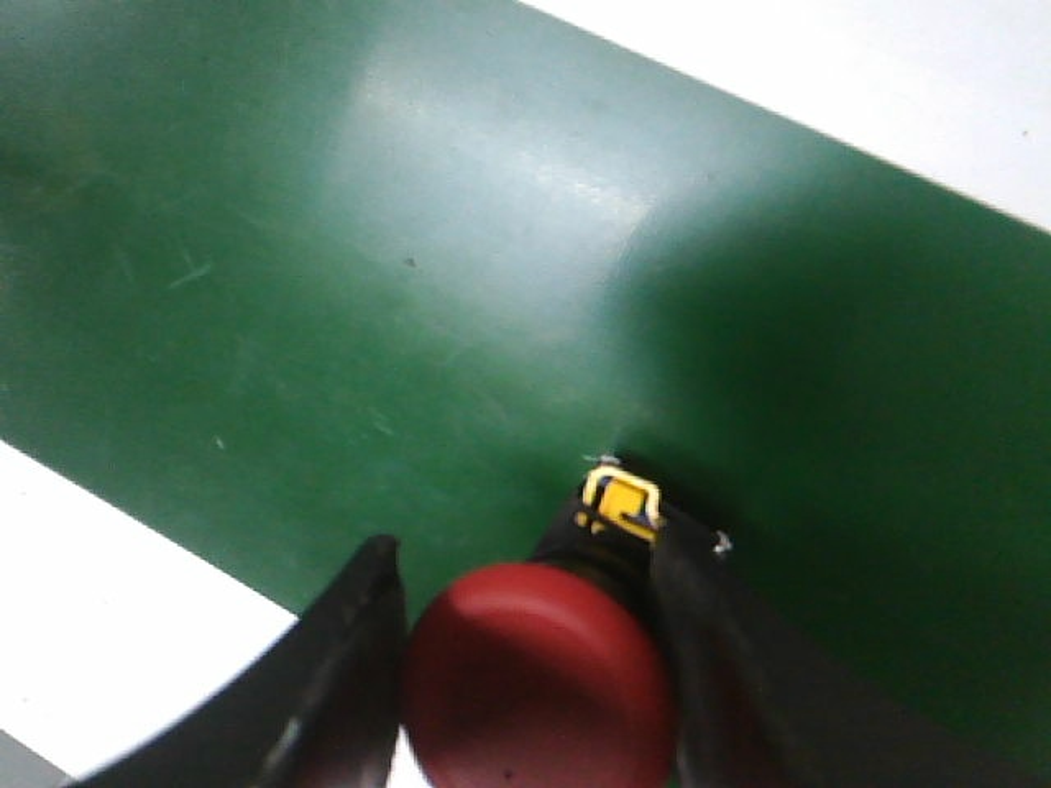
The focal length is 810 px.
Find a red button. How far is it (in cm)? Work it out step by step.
Position in the image: (534, 688)
Opposite edges: (406, 675), (667, 675)
Span in pixels = 667 - 406 = 261 px
Physical span ≈ 3.1 cm
Distance = focal length × physical span / span in pixels = 810 × 3.1 / 261 = 9.6 cm
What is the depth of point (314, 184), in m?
0.18
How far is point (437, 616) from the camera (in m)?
0.10
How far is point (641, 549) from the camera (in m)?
0.12
